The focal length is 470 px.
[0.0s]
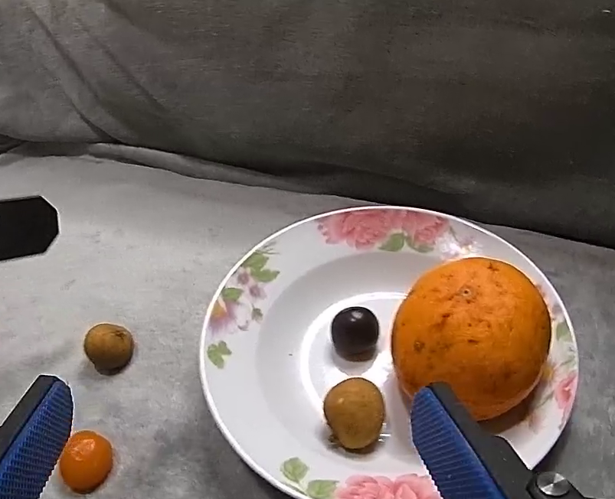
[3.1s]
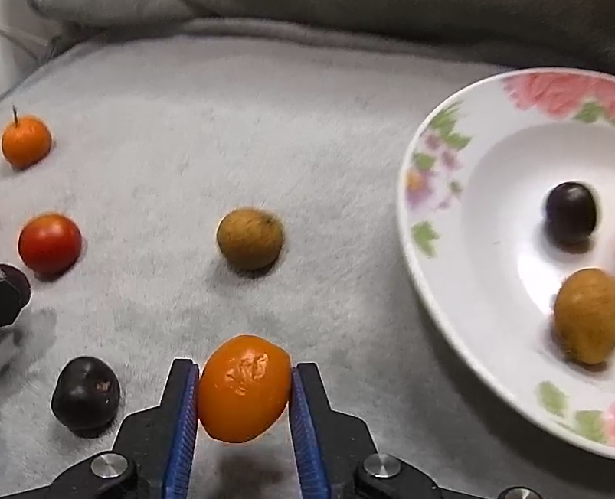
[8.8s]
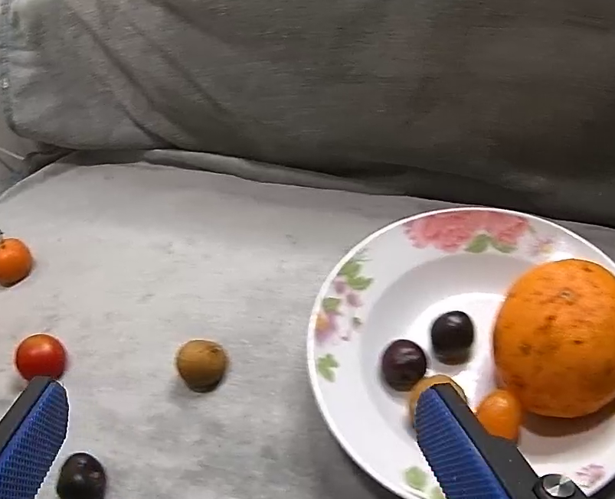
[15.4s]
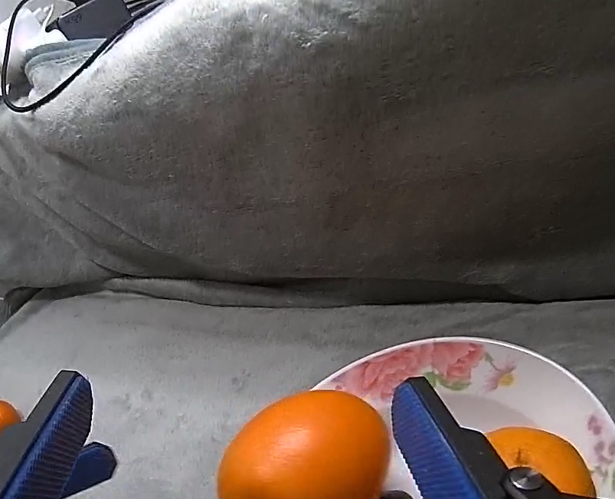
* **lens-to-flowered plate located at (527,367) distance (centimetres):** 20
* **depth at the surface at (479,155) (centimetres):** 20
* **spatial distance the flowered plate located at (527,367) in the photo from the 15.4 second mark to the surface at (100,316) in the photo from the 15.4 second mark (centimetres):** 35
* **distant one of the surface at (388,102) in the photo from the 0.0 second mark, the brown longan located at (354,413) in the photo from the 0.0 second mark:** surface at (388,102) in the photo from the 0.0 second mark
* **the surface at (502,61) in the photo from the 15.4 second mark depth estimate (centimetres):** 16
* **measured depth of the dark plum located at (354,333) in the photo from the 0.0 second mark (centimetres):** 23
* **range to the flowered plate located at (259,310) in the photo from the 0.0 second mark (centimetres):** 24
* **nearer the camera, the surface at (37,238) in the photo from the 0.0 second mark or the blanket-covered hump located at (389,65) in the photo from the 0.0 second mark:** surface at (37,238) in the photo from the 0.0 second mark
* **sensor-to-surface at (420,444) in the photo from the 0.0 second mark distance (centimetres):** 11
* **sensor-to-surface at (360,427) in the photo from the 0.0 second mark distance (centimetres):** 19
